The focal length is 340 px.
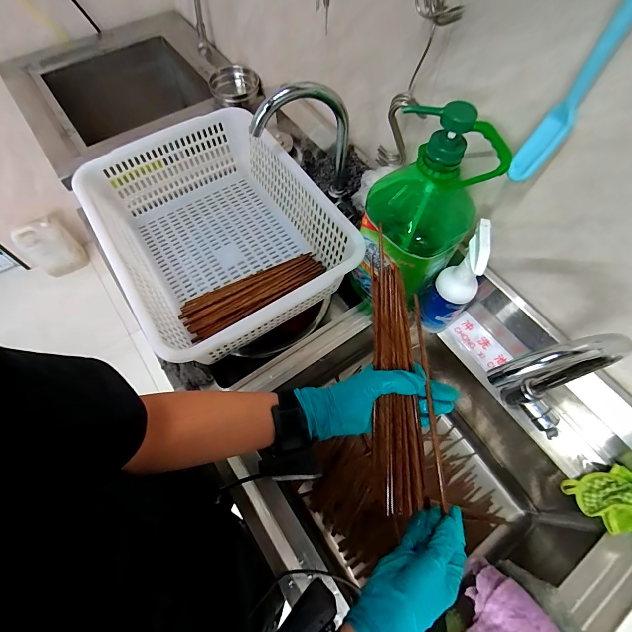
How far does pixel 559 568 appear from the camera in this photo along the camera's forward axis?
57.0cm

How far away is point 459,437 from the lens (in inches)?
32.21

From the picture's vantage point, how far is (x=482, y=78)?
0.48 m

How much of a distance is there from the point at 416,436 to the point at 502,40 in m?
0.51

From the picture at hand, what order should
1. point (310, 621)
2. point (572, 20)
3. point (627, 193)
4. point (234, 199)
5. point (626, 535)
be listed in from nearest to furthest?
point (310, 621)
point (572, 20)
point (627, 193)
point (626, 535)
point (234, 199)

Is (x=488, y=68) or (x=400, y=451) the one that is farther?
(x=488, y=68)

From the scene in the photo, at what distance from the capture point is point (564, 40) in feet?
1.26

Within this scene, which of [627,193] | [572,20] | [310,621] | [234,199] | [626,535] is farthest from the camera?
[234,199]

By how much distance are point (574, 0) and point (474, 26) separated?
124 millimetres

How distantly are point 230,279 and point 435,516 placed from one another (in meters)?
0.54

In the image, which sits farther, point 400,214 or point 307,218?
point 307,218

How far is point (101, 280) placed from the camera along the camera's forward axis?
153.9cm

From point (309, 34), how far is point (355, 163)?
290mm

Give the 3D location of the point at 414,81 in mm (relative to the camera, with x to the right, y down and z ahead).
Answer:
(165, -390, 569)

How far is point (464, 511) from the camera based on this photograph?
76.3 centimetres

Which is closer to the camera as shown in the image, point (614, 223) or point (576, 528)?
point (614, 223)

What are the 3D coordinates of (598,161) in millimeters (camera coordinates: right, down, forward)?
(343, -187, 414)

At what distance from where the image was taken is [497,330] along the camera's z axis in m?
0.66

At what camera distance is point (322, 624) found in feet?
1.06

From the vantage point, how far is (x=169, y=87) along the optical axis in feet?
4.01

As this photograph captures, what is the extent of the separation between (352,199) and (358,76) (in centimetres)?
23.5

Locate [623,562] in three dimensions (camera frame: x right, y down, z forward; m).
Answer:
(0.479, 0.385, 0.532)

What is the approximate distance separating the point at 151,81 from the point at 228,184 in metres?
0.74
